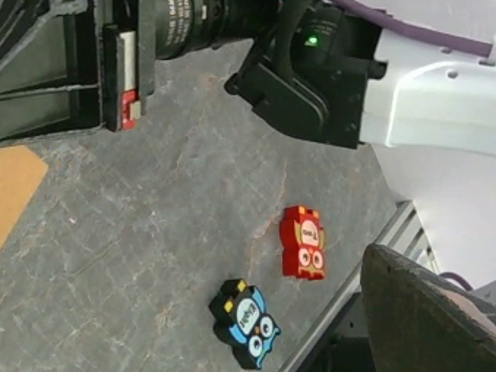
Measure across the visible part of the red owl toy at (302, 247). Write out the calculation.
Actual span ≈ 7.2 cm
Edge pixels: (302, 207), (302, 279)
Span in the image = 279 - 207 = 72 px
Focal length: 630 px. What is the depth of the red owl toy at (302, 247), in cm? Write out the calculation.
Distance from the camera = focal length * actual span / span in the image = 630 * 7.2 / 72 = 63.0 cm
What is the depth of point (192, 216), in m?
0.542
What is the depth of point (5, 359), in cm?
39.3
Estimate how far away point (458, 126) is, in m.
0.352
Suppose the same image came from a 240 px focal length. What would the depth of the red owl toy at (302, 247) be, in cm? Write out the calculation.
Distance from the camera = focal length * actual span / span in the image = 240 * 7.2 / 72 = 24.0 cm
